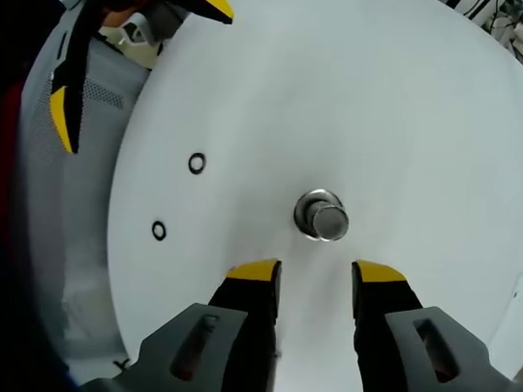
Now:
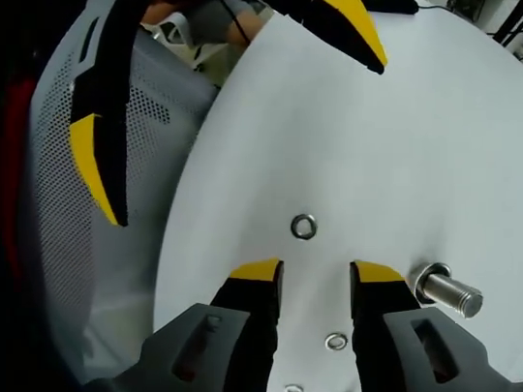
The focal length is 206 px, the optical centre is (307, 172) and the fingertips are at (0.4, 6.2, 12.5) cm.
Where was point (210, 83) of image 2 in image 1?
[143, 68]
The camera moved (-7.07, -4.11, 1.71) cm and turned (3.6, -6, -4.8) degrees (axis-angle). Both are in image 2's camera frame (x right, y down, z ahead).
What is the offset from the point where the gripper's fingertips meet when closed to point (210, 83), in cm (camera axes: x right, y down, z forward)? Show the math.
In image 1: (143, 68)
Lens distortion: too large to triangulate
Depth ≈ 17.4 cm
Right of the camera ≈ -9.5 cm
Down from the camera ≈ -8.8 cm
Offset = (right, down, depth) − fingertips = (-9.5, -8.8, 17.4) − (0.4, 6.2, 12.5) = (-9.9, -15.0, 4.9) cm
Between the fingers? no
